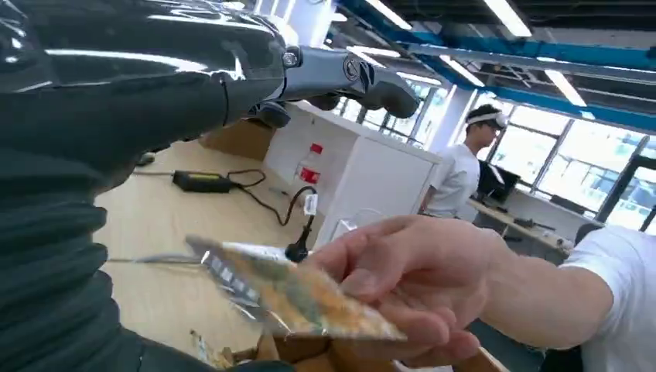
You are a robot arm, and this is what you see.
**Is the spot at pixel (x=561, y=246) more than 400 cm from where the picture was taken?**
No.

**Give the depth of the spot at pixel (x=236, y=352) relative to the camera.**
Roughly 32 cm.

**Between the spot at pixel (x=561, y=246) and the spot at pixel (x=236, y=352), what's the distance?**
Roughly 248 cm.

